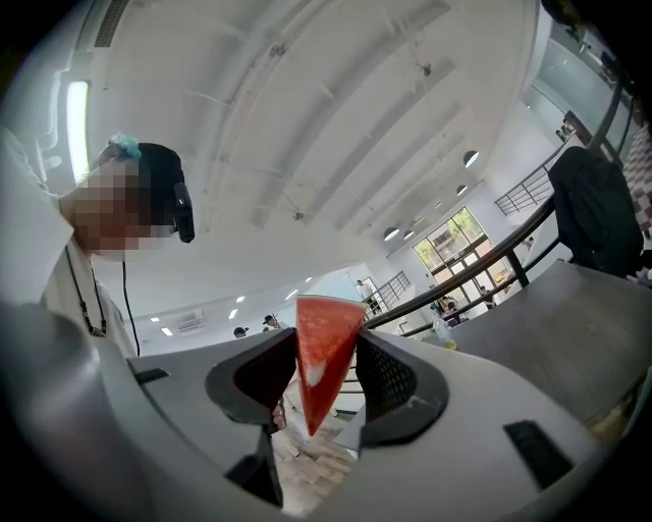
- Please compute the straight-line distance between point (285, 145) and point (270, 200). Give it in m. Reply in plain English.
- Close to 1.12 meters.
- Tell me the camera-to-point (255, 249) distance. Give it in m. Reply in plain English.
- Looks like 2.98 meters.
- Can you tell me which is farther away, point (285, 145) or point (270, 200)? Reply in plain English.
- Point (270, 200) is farther.
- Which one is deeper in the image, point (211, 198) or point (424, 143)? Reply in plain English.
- Point (424, 143) is deeper.
